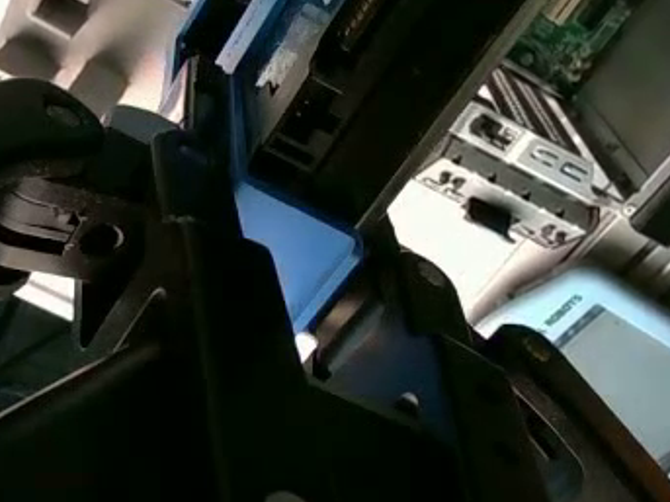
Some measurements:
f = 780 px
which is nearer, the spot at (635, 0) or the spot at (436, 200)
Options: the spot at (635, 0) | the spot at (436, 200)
the spot at (635, 0)
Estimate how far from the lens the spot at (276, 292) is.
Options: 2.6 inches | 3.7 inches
3.7 inches
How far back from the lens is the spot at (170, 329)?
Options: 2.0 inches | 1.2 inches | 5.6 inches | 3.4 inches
3.4 inches
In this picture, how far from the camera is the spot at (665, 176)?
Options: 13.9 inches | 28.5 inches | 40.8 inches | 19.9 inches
13.9 inches
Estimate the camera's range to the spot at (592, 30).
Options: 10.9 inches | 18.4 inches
18.4 inches
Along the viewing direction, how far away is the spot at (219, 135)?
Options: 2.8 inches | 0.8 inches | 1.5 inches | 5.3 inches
5.3 inches
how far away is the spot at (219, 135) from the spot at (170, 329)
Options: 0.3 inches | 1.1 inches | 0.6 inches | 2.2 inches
2.2 inches
